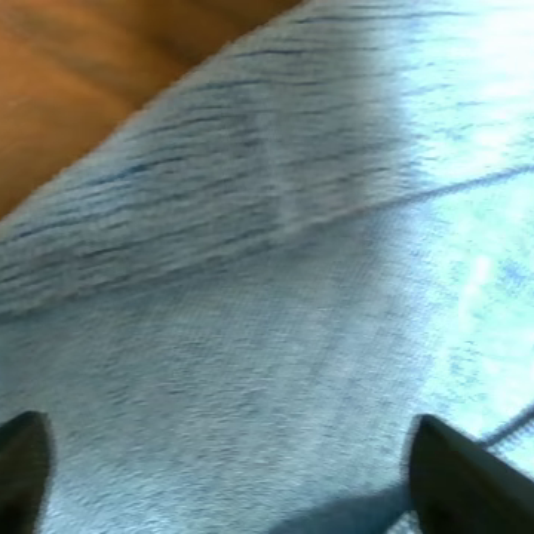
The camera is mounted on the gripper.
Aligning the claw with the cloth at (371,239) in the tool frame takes 5cm to the right and 1cm up.
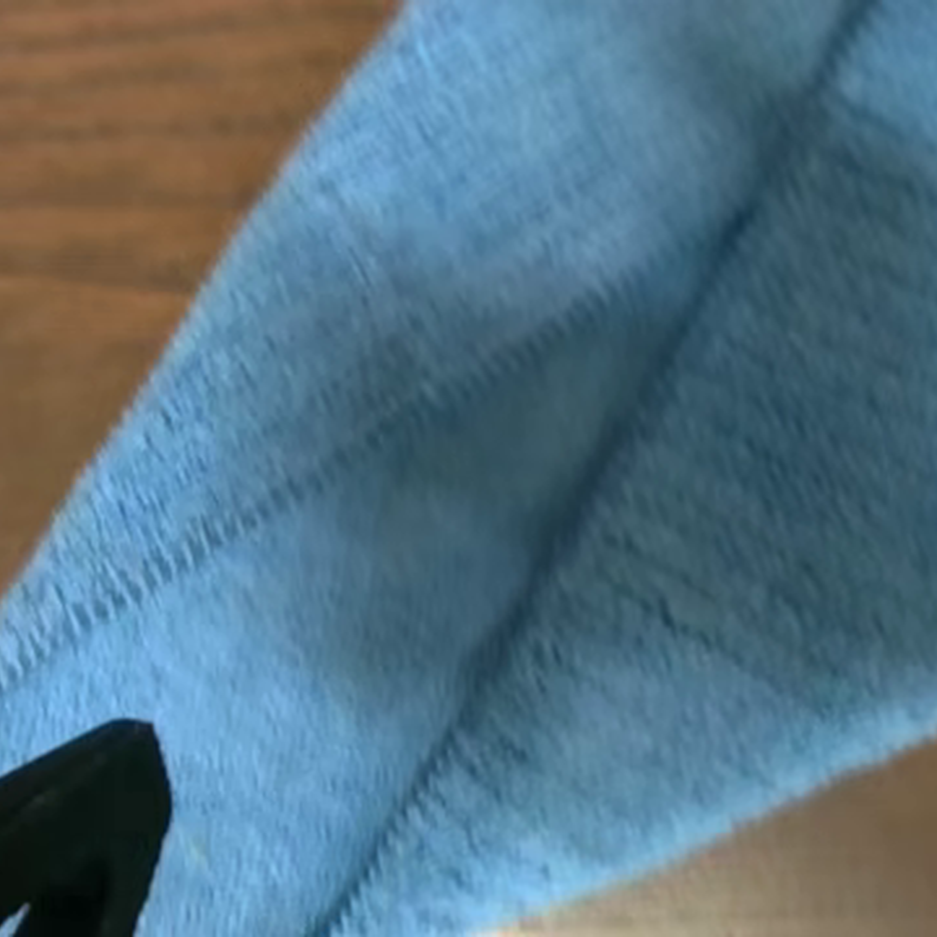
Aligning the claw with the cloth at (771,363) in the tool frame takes 4cm to the right and 2cm up.
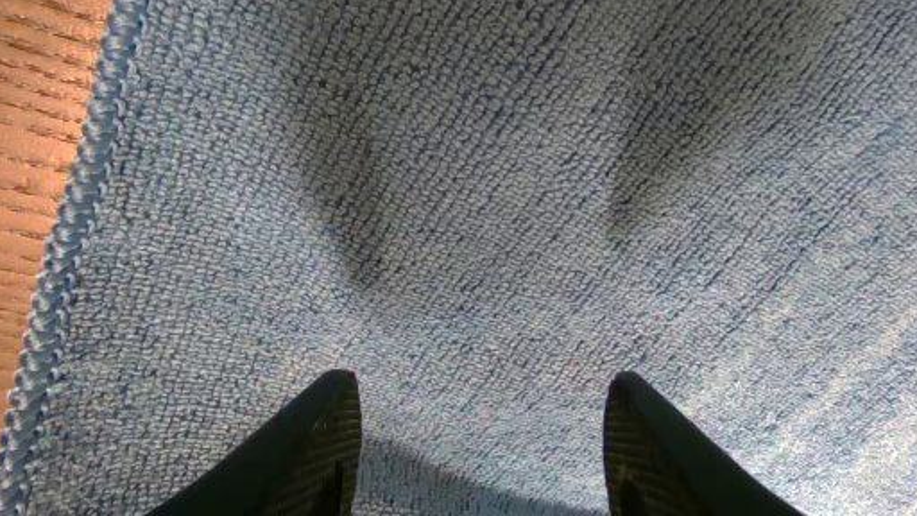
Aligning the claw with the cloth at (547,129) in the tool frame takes 1cm to the right and 4cm up.
